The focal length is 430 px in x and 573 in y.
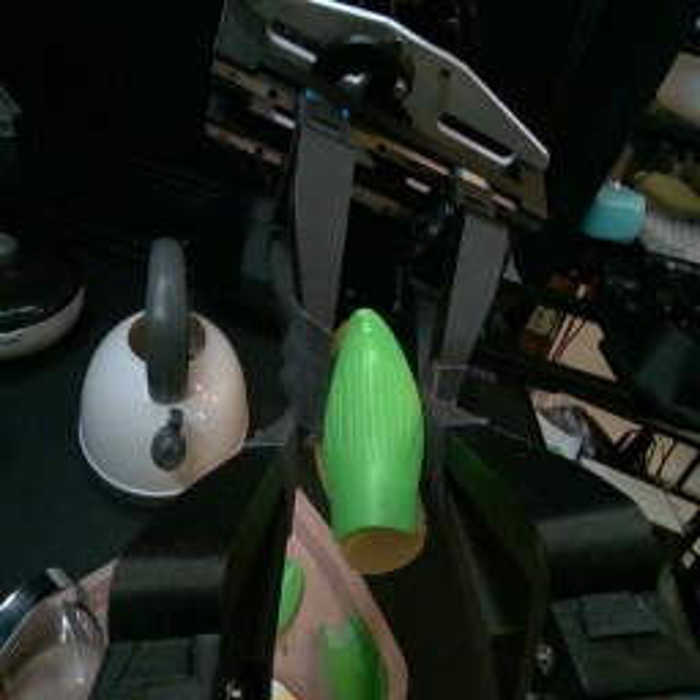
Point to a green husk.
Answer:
(373,444)

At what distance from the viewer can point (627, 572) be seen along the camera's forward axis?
0.235 ft

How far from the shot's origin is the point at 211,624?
6.9cm

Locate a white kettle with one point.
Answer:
(162, 397)

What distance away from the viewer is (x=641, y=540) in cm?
7.2

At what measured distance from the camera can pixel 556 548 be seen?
0.07 meters

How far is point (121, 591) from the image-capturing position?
6.9 centimetres

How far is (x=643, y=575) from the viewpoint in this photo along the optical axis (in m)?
0.07

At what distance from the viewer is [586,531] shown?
7.2 centimetres

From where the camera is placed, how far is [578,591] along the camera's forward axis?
0.235 feet
